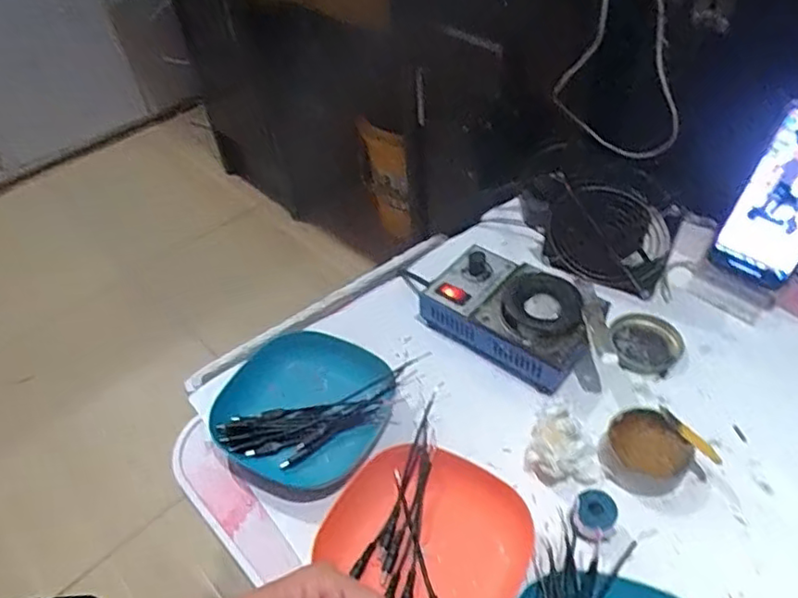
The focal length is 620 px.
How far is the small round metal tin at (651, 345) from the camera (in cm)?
58.0
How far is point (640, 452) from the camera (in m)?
0.48
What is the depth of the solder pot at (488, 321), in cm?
58.1
